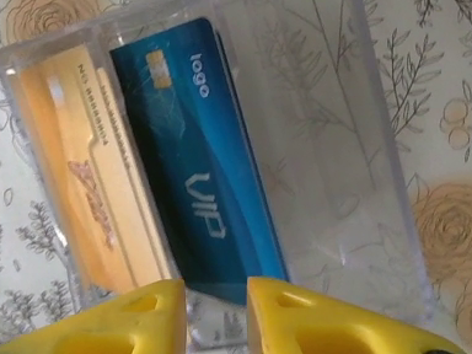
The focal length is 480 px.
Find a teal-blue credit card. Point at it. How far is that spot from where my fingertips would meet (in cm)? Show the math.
Where the fingertips would meet: pixel (217, 300), depth ≈ 9.3 cm
Teal-blue credit card: pixel (173, 71), depth ≈ 13.7 cm
Ahead = object depth - fingertip depth = 13.7 - 9.3 = 4.4 cm
Right of the fingertips ≈ -1.2 cm
Down from the fingertips ≈ -4.9 cm
Distance = √(ahead² + right² + down²) = √(4.4² + (-1.2)² + (-4.9)²) = 6.7 cm
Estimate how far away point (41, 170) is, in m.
0.185
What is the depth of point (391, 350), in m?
0.063
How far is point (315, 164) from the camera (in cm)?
18.5
